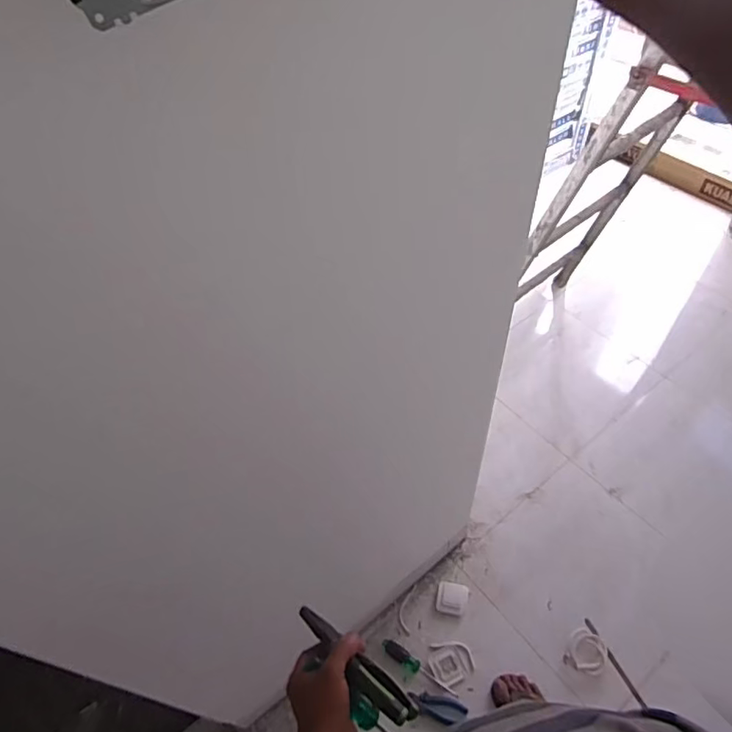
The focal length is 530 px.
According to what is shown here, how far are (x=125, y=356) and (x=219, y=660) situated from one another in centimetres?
68.8

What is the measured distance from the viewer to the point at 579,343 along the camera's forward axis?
6.756 ft

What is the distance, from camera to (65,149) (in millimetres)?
797

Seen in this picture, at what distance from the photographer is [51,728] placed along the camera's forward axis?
1374mm

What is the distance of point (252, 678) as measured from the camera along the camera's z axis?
1.191 metres

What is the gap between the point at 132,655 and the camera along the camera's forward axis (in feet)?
3.472

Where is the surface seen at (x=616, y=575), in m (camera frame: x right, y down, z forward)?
(0.693, 0.581, 1.472)

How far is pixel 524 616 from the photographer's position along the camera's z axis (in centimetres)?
144.1

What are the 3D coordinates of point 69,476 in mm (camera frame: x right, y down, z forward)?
(-540, 202, 969)

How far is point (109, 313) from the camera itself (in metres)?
0.970

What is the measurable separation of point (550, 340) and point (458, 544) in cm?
96.3

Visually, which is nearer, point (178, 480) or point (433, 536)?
point (178, 480)

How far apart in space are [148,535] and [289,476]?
0.329 m

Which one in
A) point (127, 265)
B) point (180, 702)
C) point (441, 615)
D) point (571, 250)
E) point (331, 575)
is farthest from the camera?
point (571, 250)

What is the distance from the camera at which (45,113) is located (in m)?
0.740

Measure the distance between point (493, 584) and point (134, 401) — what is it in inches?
42.34

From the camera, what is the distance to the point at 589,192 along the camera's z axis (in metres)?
1.844

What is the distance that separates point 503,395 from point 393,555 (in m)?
0.951

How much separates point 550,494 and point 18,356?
4.664ft

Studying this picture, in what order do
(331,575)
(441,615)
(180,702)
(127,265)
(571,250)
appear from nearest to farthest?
(127,265)
(180,702)
(331,575)
(441,615)
(571,250)

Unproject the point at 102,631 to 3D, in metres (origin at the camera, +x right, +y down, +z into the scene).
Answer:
(-0.506, 0.510, 1.021)

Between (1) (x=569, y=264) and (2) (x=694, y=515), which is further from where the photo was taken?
(1) (x=569, y=264)

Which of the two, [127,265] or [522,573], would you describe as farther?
[522,573]
